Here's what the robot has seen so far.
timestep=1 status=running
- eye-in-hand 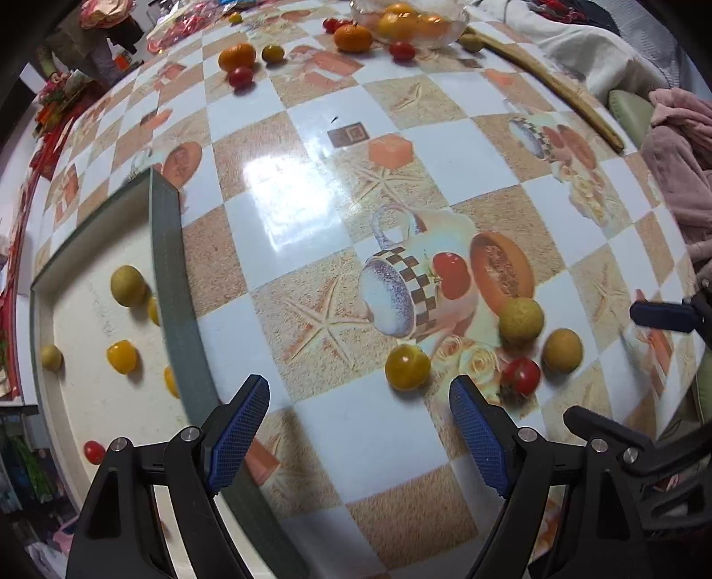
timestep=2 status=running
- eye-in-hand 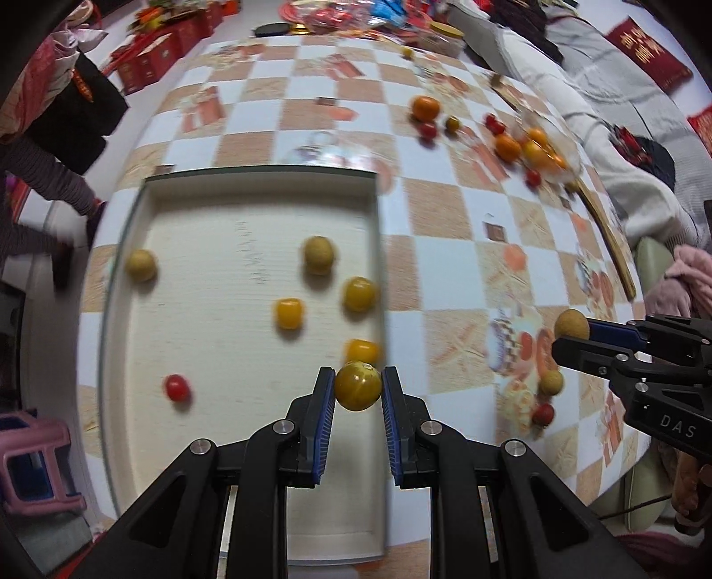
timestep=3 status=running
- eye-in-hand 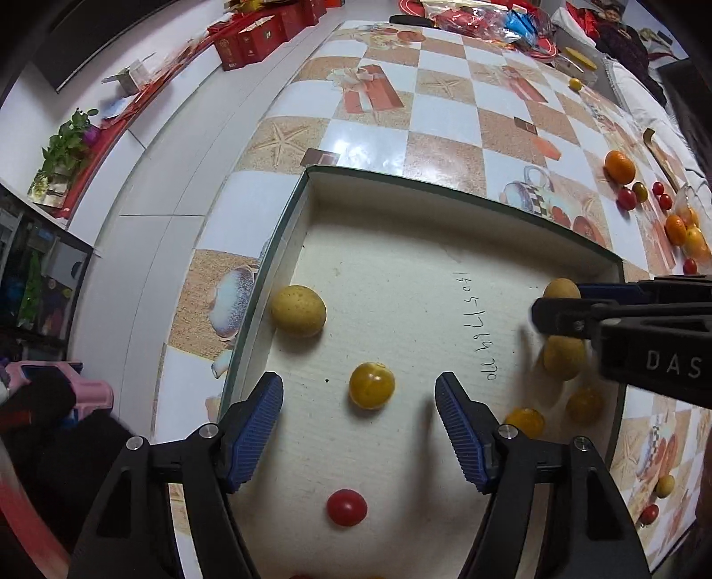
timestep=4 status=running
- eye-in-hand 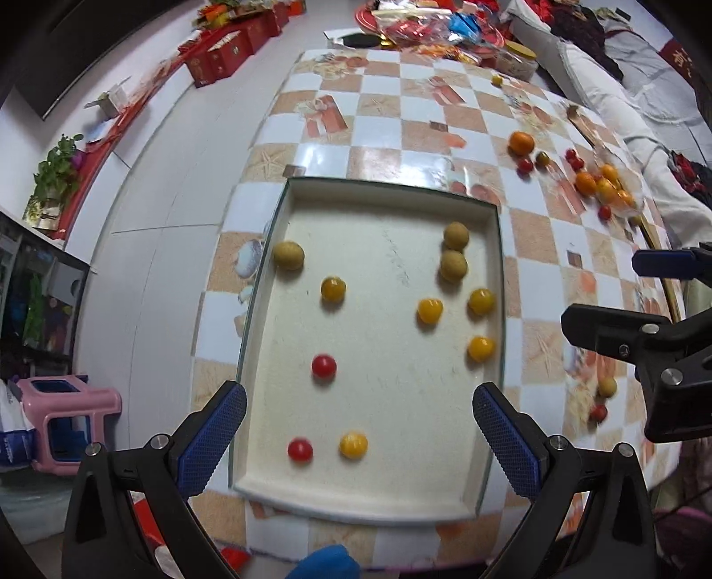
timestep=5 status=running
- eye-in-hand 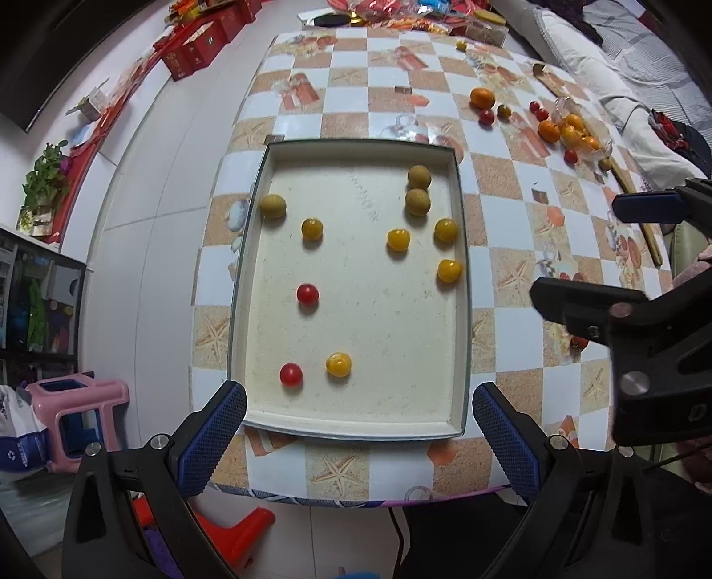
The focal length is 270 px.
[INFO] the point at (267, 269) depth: 10 inches
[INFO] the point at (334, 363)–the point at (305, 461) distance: 4 inches
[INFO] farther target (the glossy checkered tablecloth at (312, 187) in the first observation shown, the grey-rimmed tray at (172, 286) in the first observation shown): the glossy checkered tablecloth
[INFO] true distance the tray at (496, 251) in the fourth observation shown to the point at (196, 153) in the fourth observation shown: 54 inches
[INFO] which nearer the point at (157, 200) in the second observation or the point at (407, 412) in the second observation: the point at (407, 412) in the second observation
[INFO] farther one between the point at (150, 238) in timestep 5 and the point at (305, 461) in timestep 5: the point at (150, 238) in timestep 5
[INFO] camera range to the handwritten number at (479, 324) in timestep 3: 6 inches
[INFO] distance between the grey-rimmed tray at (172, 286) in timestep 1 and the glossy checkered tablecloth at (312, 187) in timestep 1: 4 inches
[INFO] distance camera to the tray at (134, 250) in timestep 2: 7 inches
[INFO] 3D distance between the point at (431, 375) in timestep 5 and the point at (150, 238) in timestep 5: 47 inches
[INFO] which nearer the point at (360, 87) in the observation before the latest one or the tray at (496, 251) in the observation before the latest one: the tray at (496, 251) in the observation before the latest one
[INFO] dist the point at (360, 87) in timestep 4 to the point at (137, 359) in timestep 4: 44 inches
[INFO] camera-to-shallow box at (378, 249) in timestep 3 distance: 6 inches
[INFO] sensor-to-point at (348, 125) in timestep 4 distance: 12 inches
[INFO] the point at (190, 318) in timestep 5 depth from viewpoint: 33 inches
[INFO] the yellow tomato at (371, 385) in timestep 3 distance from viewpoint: 5 inches
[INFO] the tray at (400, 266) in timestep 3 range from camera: 6 inches
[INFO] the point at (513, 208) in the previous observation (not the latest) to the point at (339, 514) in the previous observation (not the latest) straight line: 14 inches
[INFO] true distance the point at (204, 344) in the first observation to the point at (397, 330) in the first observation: 4 inches
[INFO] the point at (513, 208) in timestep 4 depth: 11 inches
